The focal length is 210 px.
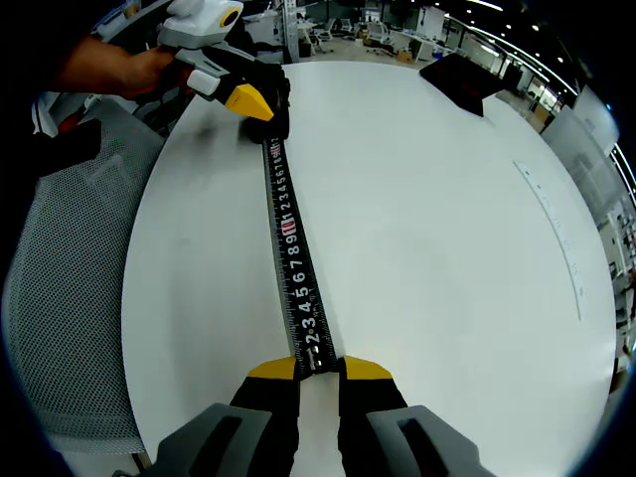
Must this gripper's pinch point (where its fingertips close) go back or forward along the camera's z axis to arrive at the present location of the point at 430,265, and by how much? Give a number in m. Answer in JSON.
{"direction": "forward", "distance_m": 0.024}

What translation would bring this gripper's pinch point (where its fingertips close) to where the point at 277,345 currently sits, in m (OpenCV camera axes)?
(-0.032, 0.000, 0.004)

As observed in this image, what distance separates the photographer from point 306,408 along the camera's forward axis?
11.0cm

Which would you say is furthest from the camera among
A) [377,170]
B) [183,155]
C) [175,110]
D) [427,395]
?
[175,110]

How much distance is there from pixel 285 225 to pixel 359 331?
8.9 cm

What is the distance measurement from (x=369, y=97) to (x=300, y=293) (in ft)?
1.007

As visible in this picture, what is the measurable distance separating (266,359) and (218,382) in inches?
1.71

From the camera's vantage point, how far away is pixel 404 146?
205 mm

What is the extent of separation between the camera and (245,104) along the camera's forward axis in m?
0.159

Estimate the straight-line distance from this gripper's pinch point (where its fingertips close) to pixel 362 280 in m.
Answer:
0.054

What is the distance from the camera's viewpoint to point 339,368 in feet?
0.317

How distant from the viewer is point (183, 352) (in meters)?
0.124

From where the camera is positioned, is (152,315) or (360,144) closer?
(152,315)

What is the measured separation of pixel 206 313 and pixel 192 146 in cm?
23.4

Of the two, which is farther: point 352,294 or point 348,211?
point 348,211

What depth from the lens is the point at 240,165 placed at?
199 millimetres

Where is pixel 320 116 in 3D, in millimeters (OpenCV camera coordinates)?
(1, -175, 230)

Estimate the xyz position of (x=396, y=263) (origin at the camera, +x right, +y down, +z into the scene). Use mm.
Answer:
(57, 8, 151)

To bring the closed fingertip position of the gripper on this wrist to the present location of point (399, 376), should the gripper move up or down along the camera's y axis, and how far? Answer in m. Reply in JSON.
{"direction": "down", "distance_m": 0.022}

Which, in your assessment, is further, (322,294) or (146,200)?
(146,200)

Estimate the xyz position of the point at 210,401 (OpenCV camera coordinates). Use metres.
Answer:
(-0.080, 0.109, 0.110)

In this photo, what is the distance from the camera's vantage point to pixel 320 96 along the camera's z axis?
0.255m

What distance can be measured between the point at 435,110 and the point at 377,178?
22.4 centimetres

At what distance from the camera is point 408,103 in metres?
0.252

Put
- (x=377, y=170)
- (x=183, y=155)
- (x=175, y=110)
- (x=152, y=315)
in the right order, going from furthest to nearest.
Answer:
1. (x=175, y=110)
2. (x=183, y=155)
3. (x=377, y=170)
4. (x=152, y=315)

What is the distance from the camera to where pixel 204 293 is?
144mm

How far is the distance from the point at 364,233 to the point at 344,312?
0.063 m
